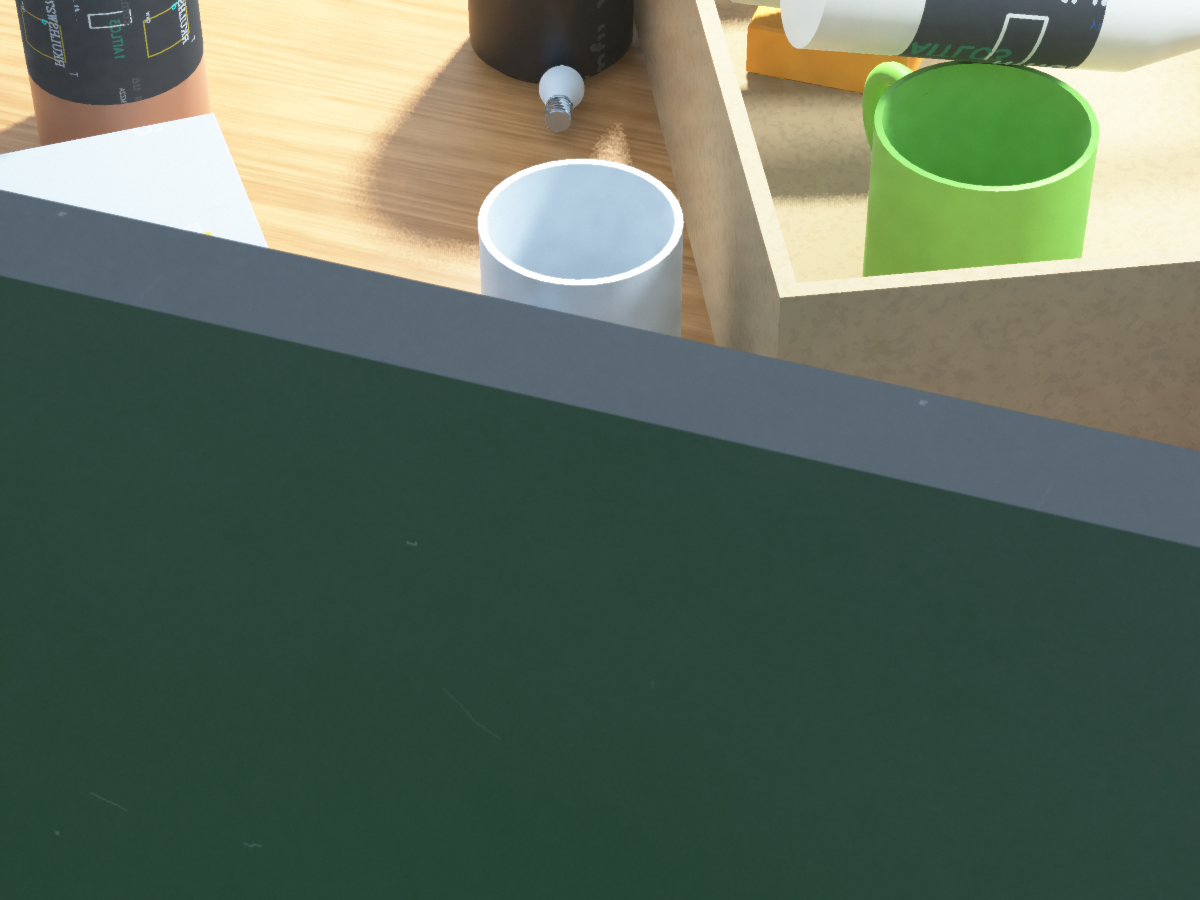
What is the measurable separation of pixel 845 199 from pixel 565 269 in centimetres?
15.5

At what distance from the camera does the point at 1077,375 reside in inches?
38.98

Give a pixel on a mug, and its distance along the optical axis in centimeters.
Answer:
(979, 147), 114.4 centimeters

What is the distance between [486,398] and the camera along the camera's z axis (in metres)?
0.419

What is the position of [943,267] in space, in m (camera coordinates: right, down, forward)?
(0.134, -0.071, 1.084)

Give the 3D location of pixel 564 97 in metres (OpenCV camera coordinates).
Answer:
(-0.016, -0.154, 1.215)

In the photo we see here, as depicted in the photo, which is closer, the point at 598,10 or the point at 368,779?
the point at 368,779

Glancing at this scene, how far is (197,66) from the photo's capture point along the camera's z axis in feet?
3.903

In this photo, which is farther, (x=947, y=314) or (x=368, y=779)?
(x=947, y=314)

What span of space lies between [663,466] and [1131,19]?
723mm

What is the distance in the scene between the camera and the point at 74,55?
3.785 ft

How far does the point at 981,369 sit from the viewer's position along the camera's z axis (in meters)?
0.982

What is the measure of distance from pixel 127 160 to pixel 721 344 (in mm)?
246

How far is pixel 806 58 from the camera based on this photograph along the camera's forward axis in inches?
48.52

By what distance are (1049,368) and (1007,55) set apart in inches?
6.53

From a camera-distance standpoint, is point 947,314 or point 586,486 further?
point 947,314

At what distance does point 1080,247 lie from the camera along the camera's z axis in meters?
1.105

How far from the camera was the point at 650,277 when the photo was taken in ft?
3.309
